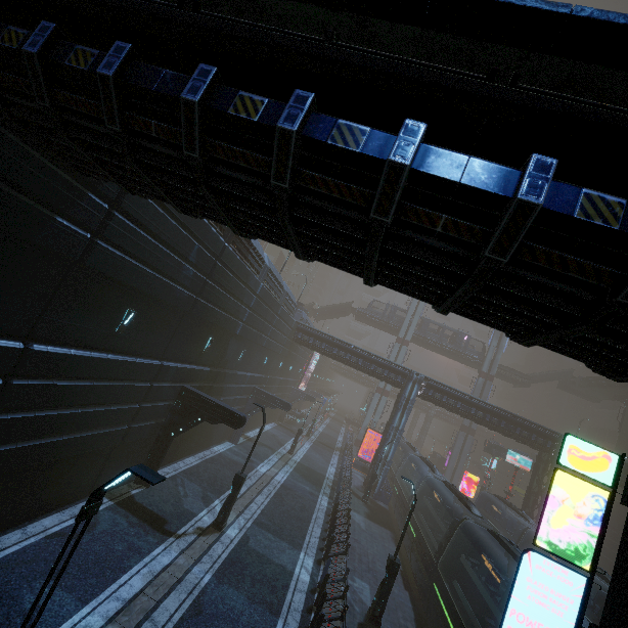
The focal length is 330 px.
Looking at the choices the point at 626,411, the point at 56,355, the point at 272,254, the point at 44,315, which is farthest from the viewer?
the point at 272,254

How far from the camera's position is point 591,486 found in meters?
5.02

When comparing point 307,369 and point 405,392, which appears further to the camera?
point 307,369

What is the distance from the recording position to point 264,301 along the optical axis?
22.6 meters

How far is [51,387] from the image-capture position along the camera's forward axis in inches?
371

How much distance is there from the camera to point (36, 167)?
6.90 m

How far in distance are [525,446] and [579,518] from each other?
66.4 metres

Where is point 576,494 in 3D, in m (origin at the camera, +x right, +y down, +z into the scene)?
(4.00, 2.75, 5.02)

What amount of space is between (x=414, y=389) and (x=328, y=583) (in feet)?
67.6

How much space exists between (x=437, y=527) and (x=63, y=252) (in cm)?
2602

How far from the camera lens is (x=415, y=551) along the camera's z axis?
64.3ft

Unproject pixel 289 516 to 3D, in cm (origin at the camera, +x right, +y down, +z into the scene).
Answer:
(-141, 1191, 1951)

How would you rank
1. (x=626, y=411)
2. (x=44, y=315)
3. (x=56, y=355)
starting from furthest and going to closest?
(x=626, y=411) > (x=56, y=355) > (x=44, y=315)

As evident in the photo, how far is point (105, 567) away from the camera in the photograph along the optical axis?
10.6 metres

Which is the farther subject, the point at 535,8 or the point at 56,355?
the point at 56,355

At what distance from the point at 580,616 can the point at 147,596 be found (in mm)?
11286

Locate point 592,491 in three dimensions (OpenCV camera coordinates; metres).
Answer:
(4.24, 2.70, 5.01)

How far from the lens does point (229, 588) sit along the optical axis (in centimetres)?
1197

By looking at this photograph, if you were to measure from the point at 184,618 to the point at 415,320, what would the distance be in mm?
51145

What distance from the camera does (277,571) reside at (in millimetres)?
14119

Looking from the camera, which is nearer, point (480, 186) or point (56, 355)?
point (480, 186)

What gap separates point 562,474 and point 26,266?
1152 centimetres
